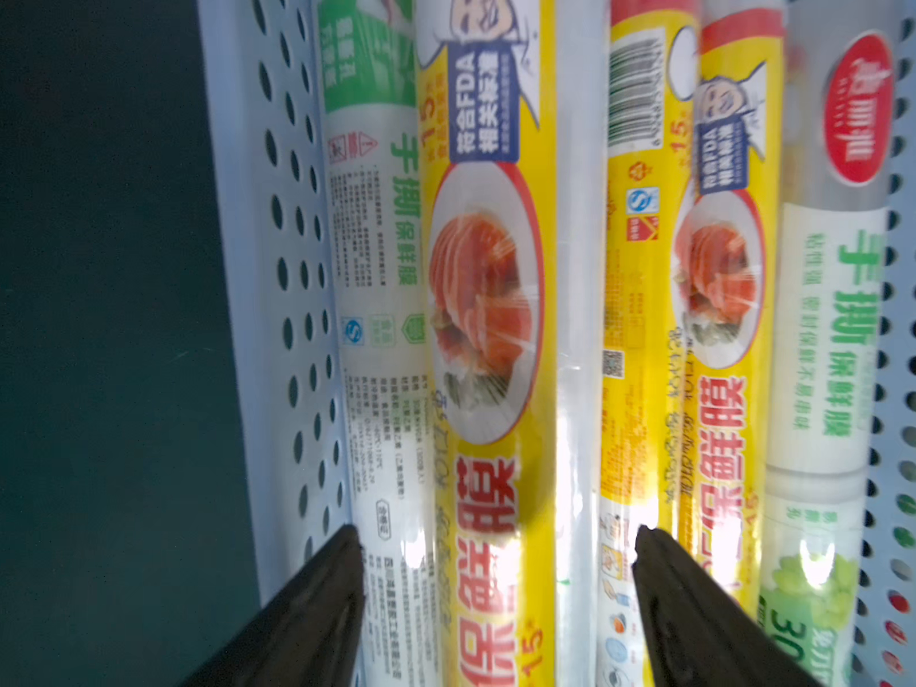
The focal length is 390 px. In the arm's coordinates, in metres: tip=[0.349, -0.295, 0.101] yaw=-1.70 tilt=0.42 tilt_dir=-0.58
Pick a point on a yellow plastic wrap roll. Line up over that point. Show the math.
Yellow plastic wrap roll: pixel (483, 356)
Spot straight below the gripper: (496, 526)
Error right in the image ≈ -0.003 m
Error up in the image ≈ 0.044 m
Image right, in the arm's axes = (cos(yaw), sin(yaw)) = (cos(-1.70), sin(-1.70)) = (-0.129, -0.992)
Image up, in the arm's axes = (-sin(yaw), cos(yaw)) = (0.992, -0.129)
Move = error right · image right + error up · image up = -0.003 · (-0.129, -0.992) + 0.044 · (0.992, -0.129) = (0.044, -0.003) m
Target = tip + move = (0.349, -0.295) + (0.044, -0.003) = (0.393, -0.298) m
Distance to move = √(0.044² + (-0.003)²) = 0.044 m
Lined up before moving (within 0.02 m)? 0.044 ≥ 0.02, so no
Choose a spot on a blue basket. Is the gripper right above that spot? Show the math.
Blue basket: pixel (276, 239)
Spot straight below the gripper: (496, 526)
Error right in the image ≈ -0.054 m
Error up in the image ≈ 0.072 m
Image right, in the arm's axes = (cos(yaw), sin(yaw)) = (cos(-1.70), sin(-1.70)) = (-0.129, -0.992)
Image up, in the arm's axes = (-sin(yaw), cos(yaw)) = (0.992, -0.129)
Move = error right · image right + error up · image up = -0.054 · (-0.129, -0.992) + 0.072 · (0.992, -0.129) = (0.078, 0.044) m
Target = tip + move = (0.349, -0.295) + (0.078, 0.044) = (0.427, -0.251) m
Distance to move = √(0.078² + 0.044²) = 0.090 m
Lined up (within 0.02 m)? 0.090 ≥ 0.02, so no
